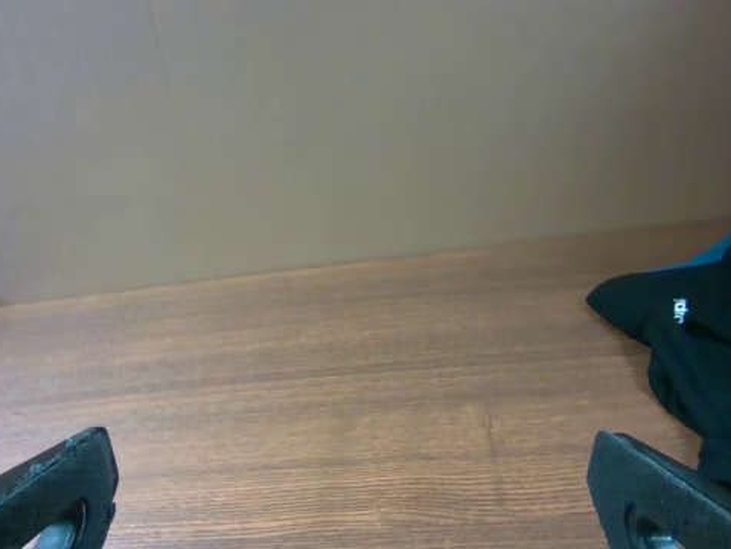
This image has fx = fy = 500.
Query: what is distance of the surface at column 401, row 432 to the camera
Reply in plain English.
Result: Around 36.0 centimetres.
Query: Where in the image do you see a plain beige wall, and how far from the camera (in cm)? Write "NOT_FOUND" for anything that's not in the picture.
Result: column 338, row 138, 55.8 centimetres
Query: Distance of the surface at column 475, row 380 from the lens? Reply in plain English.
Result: Its depth is about 40.0 centimetres.
